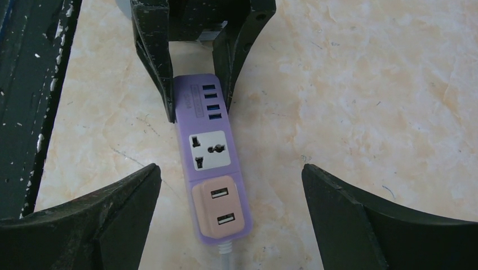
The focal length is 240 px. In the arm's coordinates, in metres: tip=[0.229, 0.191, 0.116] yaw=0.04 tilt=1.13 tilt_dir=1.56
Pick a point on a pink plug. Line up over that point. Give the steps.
Pink plug: pixel (218, 211)
Going straight down, the gripper lands at: (224, 179)
Offset right in the image ≈ -0.004 m
Offset up in the image ≈ -0.028 m
Image right, in the arm's axes = (cos(yaw), sin(yaw)) = (cos(0.04), sin(0.04)) = (0.999, 0.040)
Image up, in the arm's axes = (-sin(yaw), cos(yaw)) = (-0.040, 0.999)
Move = offset right × image right + offset up × image up = -0.004 × (0.999, 0.040) + (-0.028) × (-0.040, 0.999) = (-0.003, -0.028) m
Target = tip + move = (0.229, 0.191) + (-0.003, -0.028) = (0.226, 0.163) m
Distance to move = √((-0.003)² + (-0.028)²) = 0.028 m
Already lined up (within 0.02 m)? 0.028 ≥ 0.02, so no
